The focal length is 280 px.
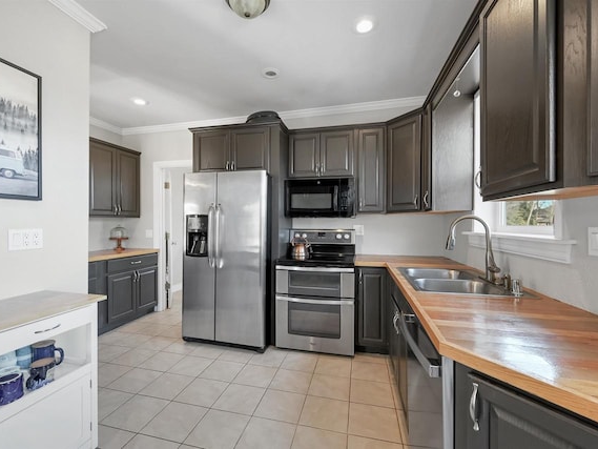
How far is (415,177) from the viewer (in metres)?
2.73

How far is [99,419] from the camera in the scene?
5.81ft

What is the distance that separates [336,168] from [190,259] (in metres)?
1.84

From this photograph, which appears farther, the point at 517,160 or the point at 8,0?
the point at 8,0

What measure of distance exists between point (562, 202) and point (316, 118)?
2622 mm

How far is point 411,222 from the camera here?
3285 millimetres

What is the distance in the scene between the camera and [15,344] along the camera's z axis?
1.13 metres

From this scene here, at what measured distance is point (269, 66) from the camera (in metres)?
2.47

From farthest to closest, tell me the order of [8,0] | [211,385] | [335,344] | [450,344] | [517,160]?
[335,344] → [211,385] → [8,0] → [517,160] → [450,344]

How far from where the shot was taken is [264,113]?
3.14m

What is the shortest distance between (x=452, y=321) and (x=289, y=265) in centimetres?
185

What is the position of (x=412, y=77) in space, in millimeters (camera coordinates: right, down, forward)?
(1072, -1398, 2737)

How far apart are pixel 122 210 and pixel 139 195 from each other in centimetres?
39

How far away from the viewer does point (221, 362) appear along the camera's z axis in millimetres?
2580

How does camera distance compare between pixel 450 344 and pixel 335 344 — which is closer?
pixel 450 344

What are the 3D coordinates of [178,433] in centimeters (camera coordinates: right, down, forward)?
(-73, 125, 167)

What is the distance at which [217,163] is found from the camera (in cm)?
318

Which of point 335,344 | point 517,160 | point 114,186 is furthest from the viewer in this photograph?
point 114,186

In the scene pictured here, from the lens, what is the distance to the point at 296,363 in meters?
2.59

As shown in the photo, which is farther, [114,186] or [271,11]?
[114,186]

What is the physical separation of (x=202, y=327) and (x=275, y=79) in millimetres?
2585

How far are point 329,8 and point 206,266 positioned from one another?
2389 mm

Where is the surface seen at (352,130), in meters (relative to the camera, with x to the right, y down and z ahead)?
(0.58, -1.02, 3.11)
